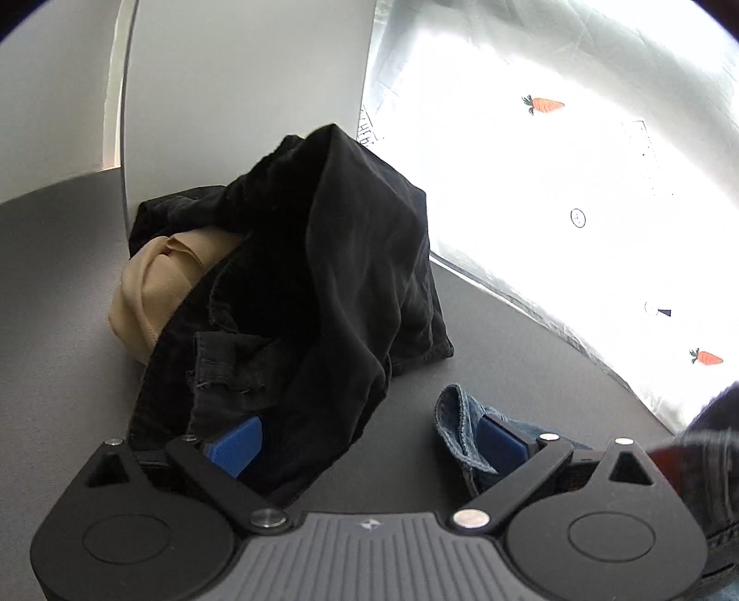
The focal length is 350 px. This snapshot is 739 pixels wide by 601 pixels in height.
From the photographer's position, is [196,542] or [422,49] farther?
[422,49]

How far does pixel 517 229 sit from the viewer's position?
0.478 m

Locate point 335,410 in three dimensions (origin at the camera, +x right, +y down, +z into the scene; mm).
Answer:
(-17, 45, 189)

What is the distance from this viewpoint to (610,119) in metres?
0.304

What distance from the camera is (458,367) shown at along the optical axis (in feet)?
1.232

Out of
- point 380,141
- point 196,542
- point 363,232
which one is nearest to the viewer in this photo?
point 196,542

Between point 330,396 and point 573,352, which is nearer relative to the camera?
point 330,396

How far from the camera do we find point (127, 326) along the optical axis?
19.4 centimetres

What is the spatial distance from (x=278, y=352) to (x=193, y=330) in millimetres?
54

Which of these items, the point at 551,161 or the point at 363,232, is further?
the point at 551,161

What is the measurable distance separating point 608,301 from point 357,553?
1.833 ft

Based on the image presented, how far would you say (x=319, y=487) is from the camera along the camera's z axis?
0.226 meters

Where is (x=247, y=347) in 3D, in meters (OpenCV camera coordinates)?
(-0.065, 0.009, 0.184)

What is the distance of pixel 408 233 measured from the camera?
0.196m

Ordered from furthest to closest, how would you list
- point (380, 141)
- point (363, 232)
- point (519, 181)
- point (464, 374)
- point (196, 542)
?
point (380, 141) → point (519, 181) → point (464, 374) → point (363, 232) → point (196, 542)

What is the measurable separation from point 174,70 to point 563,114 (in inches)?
19.13

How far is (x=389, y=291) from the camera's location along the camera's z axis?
188mm

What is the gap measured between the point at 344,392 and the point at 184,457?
11.1 centimetres

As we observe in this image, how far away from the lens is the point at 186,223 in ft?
0.737

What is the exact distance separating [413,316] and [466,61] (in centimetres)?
41.9

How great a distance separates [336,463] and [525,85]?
1.734ft

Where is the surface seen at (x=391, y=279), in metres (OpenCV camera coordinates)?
(0.015, -0.029, 0.190)

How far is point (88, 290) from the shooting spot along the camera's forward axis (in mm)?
277
